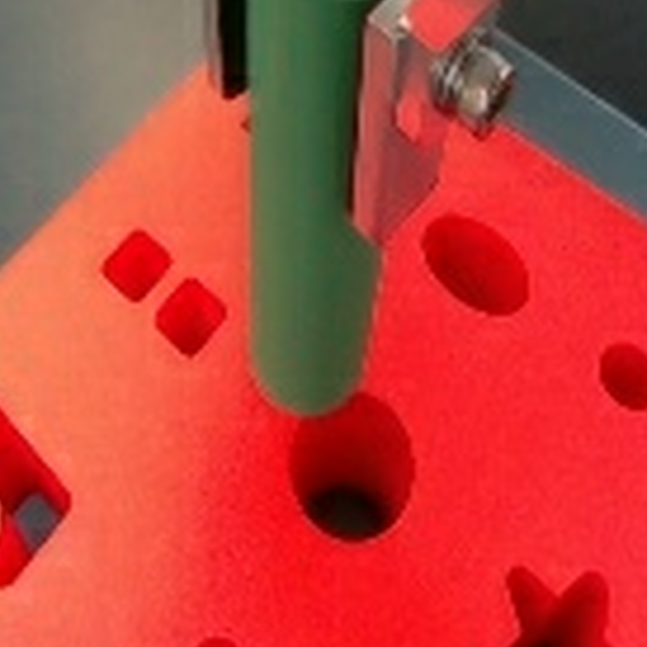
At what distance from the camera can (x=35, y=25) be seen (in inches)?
14.37

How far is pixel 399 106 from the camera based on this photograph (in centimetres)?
11.7

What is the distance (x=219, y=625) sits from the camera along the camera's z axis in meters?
0.193

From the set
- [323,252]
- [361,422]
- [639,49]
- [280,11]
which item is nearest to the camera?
[280,11]

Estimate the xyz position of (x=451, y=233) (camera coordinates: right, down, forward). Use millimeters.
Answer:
(44, -24, 258)

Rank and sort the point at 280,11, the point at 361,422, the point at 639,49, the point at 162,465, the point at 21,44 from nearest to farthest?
the point at 280,11 < the point at 162,465 < the point at 361,422 < the point at 639,49 < the point at 21,44

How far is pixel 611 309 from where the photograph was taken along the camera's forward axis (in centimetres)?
23.8

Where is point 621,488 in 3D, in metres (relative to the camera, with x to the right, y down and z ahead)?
(0.083, 0.035, 0.213)

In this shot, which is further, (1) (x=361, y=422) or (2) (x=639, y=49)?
(2) (x=639, y=49)

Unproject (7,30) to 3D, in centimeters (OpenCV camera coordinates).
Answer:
(-16.3, -11.3, 36.4)

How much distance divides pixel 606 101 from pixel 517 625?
22.0 centimetres

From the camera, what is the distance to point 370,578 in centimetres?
20.0

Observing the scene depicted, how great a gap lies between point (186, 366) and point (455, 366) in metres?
0.082

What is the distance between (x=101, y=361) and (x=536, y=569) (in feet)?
0.437

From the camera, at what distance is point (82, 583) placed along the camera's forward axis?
19.6 cm

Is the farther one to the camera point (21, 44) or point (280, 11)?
point (21, 44)

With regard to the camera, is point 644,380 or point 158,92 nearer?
point 644,380

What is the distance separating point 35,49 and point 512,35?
23.9 cm

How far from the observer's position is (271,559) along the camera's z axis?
20.1 cm

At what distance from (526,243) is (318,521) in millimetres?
99

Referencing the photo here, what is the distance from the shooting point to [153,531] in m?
0.203

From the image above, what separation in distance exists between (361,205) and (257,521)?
0.093 metres

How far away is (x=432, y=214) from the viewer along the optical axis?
0.829 feet
